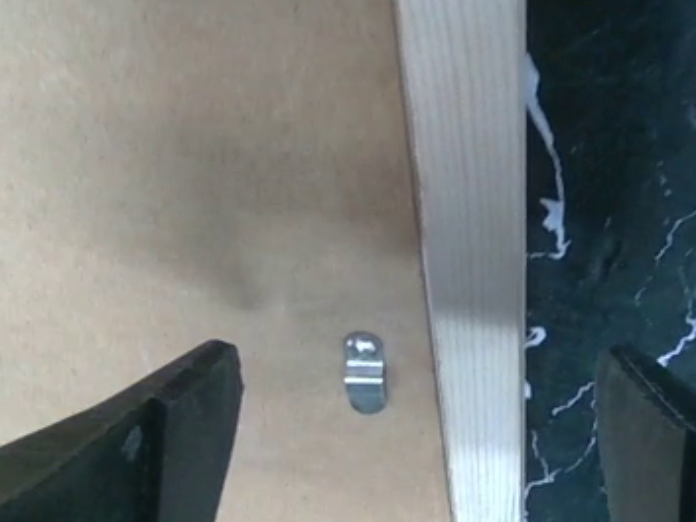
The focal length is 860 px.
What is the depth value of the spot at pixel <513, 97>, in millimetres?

110 mm

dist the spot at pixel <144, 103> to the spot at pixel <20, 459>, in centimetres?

7.0 cm

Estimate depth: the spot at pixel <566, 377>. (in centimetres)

17.7 cm

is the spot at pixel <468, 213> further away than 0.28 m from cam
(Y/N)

N

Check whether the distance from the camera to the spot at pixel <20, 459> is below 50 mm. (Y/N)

N

